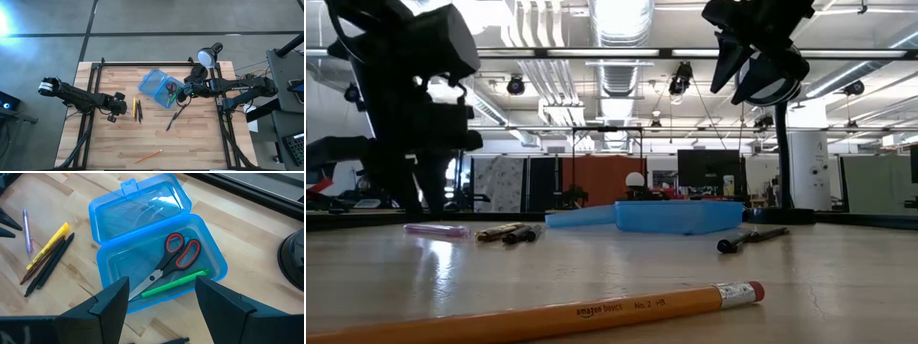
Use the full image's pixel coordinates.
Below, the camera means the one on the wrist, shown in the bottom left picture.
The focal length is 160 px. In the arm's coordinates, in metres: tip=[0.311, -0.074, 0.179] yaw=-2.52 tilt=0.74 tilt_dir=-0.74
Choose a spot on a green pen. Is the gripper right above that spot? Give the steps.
Green pen: pixel (175, 283)
Going straight down, the gripper lands at: (176, 304)
Error right in the picture ≈ 0.000 m
Error up in the picture ≈ 0.037 m
Picture right, in the arm's axes = (cos(yaw), sin(yaw)) = (cos(-2.52), sin(-2.52)) = (-0.813, -0.582)
Picture up, in the arm's axes = (-sin(yaw), cos(yaw)) = (0.582, -0.813)
Move = error right × picture right + error up × picture up = 0.000 × (-0.813, -0.582) + 0.037 × (0.582, -0.813) = (0.022, -0.030) m
New position = tip + move = (0.311, -0.074) + (0.022, -0.030) = (0.333, -0.104) m
Length of the move = √(0.022² + (-0.030)²) = 0.037 m
Lined up (within 0.02 m)? 0.037 ≥ 0.02, so no
